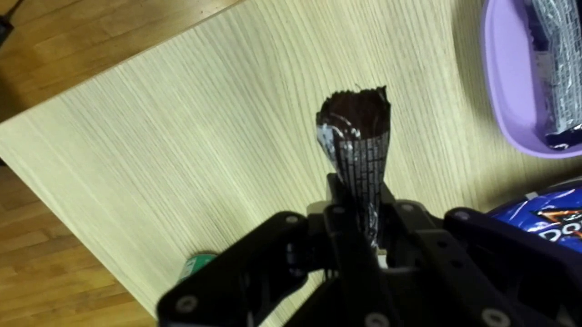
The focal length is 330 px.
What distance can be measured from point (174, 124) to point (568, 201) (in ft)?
1.223

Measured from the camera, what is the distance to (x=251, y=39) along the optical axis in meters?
0.265

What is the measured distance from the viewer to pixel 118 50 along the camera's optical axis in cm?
98.0

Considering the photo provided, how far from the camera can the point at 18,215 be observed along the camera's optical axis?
124.4 centimetres

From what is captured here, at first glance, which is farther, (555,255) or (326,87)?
(326,87)

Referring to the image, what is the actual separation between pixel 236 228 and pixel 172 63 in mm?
177

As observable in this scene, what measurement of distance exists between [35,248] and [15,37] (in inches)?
31.90

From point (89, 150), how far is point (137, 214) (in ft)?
0.266

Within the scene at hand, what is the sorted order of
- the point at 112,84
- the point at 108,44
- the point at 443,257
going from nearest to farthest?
the point at 443,257, the point at 112,84, the point at 108,44

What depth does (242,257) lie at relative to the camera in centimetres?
10.1

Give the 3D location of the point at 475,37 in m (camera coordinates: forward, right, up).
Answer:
(0.260, 0.142, 0.099)

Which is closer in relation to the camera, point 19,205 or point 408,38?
point 408,38

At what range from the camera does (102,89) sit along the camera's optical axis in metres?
0.290

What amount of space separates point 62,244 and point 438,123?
1.481 metres

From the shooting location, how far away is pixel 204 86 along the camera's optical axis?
28.5cm

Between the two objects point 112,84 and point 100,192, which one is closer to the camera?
point 112,84

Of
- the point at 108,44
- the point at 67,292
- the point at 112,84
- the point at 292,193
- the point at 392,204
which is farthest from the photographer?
the point at 67,292

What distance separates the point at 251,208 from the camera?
1.131ft

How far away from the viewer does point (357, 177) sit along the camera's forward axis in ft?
0.433

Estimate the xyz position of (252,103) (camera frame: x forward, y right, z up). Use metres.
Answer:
(0.290, -0.036, 0.053)

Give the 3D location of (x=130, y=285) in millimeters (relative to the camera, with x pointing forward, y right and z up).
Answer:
(407, -199, -149)

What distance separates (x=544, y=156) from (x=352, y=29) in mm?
191

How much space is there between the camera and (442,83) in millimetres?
278
